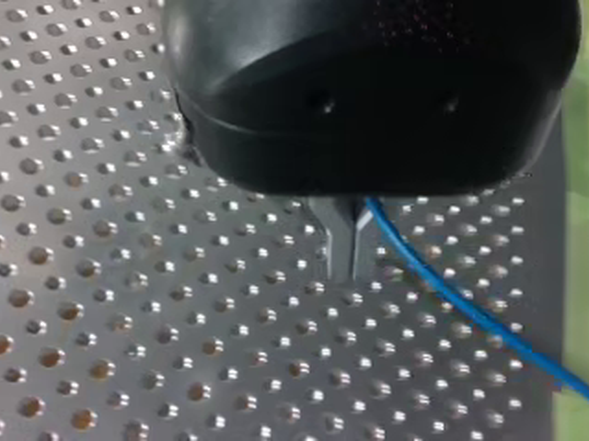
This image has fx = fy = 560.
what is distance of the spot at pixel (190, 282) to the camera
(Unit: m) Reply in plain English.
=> Roughly 0.256 meters from the viewpoint.
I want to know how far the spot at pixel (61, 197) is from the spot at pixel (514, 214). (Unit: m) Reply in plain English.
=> Just about 0.244 meters.
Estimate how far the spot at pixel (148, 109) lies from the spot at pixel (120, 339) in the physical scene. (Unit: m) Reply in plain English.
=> It comes to 0.119 meters.
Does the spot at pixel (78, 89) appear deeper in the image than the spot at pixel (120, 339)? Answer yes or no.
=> yes
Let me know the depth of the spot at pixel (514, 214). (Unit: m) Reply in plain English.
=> Maybe 0.325 meters.
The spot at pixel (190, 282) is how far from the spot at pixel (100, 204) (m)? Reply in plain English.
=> Best guess: 0.055 meters.
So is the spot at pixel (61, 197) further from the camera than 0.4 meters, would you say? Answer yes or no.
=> no
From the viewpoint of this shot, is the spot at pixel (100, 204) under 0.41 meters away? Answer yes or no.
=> yes
